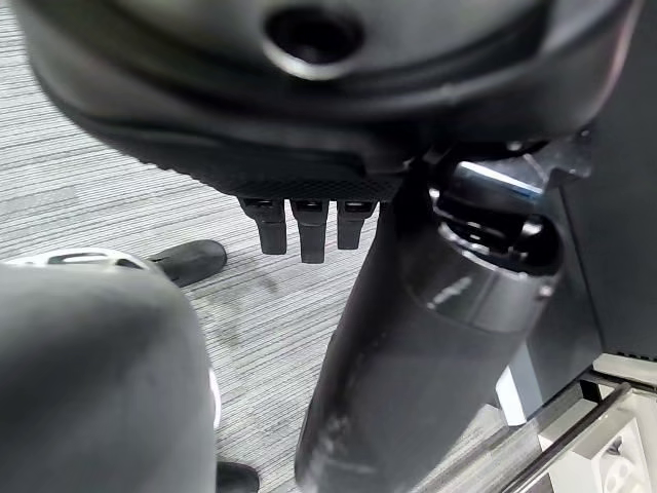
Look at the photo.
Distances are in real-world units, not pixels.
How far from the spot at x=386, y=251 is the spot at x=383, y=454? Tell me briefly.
roughly 68 mm
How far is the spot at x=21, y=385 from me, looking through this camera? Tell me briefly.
111 mm from the camera.
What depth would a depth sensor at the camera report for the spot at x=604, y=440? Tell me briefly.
793 mm or so.
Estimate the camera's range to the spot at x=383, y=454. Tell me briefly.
About 102 mm from the camera.
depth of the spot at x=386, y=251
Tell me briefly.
Looks like 87 mm.
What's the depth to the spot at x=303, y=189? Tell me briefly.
Close to 82 mm.
